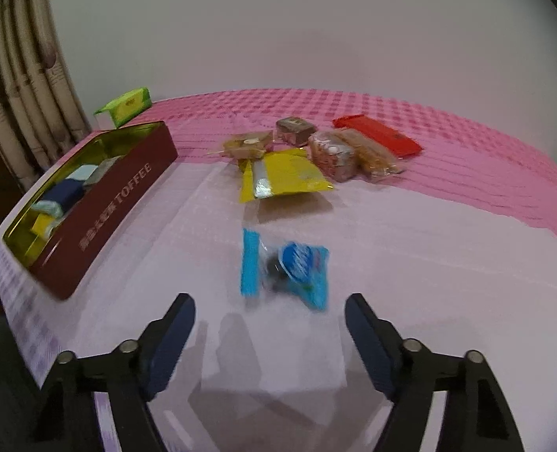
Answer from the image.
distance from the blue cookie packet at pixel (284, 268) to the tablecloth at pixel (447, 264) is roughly 12.1 centimeters
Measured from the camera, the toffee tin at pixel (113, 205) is 19.8 centimeters away.
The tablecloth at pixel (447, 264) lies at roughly 14.5 centimeters from the camera.
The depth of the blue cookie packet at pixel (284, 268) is 13.6 centimeters.
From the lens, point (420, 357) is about 6.2 centimeters away.
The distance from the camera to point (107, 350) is 12.3 centimeters.
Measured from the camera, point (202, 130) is 33.7 centimeters away.
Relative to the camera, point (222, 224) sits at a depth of 19.4 centimeters.
